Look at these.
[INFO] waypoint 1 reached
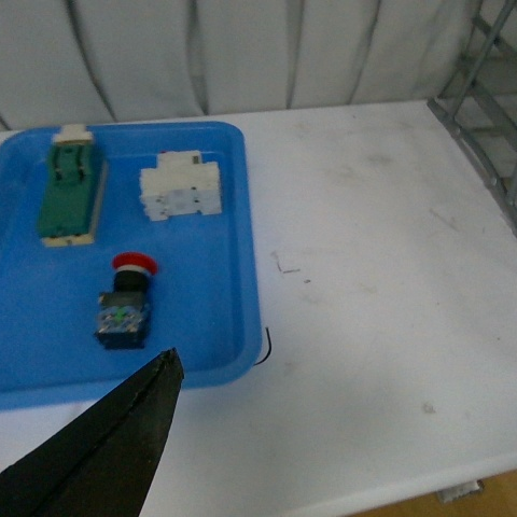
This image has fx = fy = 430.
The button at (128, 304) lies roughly 0.284m from the fingertips.
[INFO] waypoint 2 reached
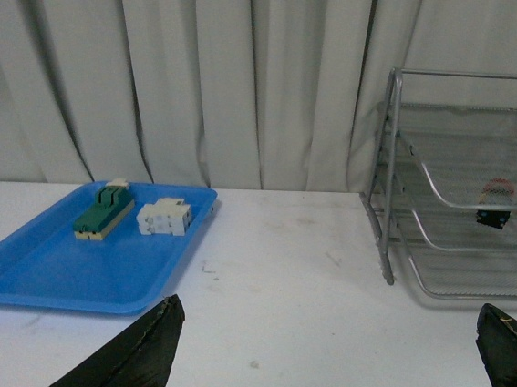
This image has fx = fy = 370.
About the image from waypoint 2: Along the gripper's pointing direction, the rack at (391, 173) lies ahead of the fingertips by 0.388m.
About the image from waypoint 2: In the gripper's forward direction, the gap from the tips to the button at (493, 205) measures 0.258m.
